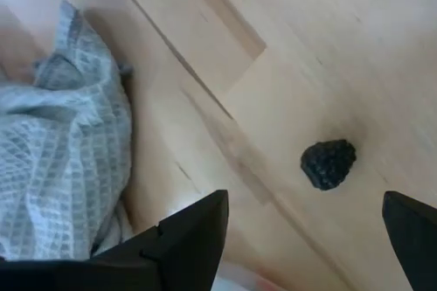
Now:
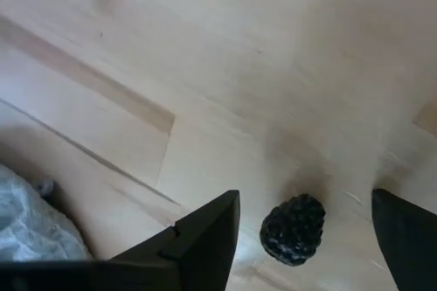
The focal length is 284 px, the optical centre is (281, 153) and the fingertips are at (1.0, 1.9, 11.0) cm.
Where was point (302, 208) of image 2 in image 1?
[341, 148]
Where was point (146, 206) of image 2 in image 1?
[203, 113]
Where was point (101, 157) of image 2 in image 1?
[184, 60]
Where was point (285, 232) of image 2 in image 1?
[323, 160]
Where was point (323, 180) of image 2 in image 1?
[361, 136]
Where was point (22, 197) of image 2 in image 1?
[107, 66]
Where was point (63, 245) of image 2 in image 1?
[118, 122]
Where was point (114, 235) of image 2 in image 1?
[161, 129]
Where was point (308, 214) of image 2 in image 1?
[344, 154]
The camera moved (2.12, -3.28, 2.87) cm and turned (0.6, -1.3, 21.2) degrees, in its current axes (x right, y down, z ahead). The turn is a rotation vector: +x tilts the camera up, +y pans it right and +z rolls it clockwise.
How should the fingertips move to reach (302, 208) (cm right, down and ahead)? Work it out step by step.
In image 1: (341, 148)
Lens distortion: small
With the camera's turn undone = (341, 148) rotated by (-0.6, 1.3, -21.2) degrees = (342, 128)
Parallax in y = 128 - 208 = -80 px
Pixels from centre = 128 - 153 = -25 px
Depth = (focal length × move down - pixels from centre × move ahead) / parallax = (284 × (-3.28) - (-25) × 2.87) / (-80) = (-931.52 - (-71.75)) / (-80) = -859.77 / (-80) = 10.7 cm
Right of the camera = (x - centre x) × depth / focal length = (302 - 281) × 10.7 / 284 = 0.8 cm
Down from the camera = (y - centre y) × depth / focal length = (208 - 153) × 10.7 / 284 = 2.1 cm
Offset = (right, down, depth) - fingertips = (0.8, 2.1, 10.7) - (1.0, 1.9, 11.0) = (-0.2, 0.2, -0.3) cm
Between the fingers? yes
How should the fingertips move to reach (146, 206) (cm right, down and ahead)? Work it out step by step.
In image 1: (203, 113)
Lens distortion: small
With the camera's turn undone = (203, 113) rotated by (-0.6, 1.3, -21.2) degrees = (201, 146)
Parallax in y = 146 - 206 = -60 px
Pixels from centre = 146 - 153 = -7 px
Depth = (focal length × move down - pixels from centre × move ahead) / parallax = (284 × (-3.28) - (-7) × 2.87) / (-60) = (-931.52 - (-20.09)) / (-60) = -911.43 / (-60) = 15.2 cm
Right of the camera = (x - centre x) × depth / focal length = (146 - 281) × 15.2 / 284 = -7.2 cm
Down from the camera = (y - centre y) × depth / focal length = (206 - 153) × 15.2 / 284 = 2.8 cm
Offset = (right, down, depth) - fingertips = (-7.2, 2.8, 15.2) - (1.0, 1.9, 11.0) = (-8.2, 0.9, 4.2) cm
Between the fingers? no
